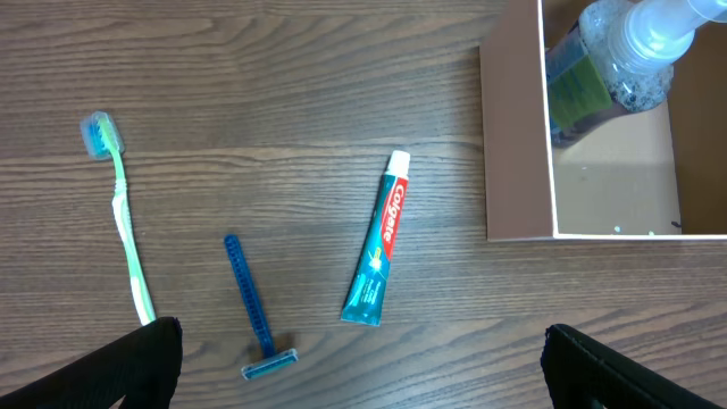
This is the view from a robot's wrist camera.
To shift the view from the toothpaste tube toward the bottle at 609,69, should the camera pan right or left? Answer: right
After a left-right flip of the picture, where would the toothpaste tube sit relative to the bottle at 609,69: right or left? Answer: right
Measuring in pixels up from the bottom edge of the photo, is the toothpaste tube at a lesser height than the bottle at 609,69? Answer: yes
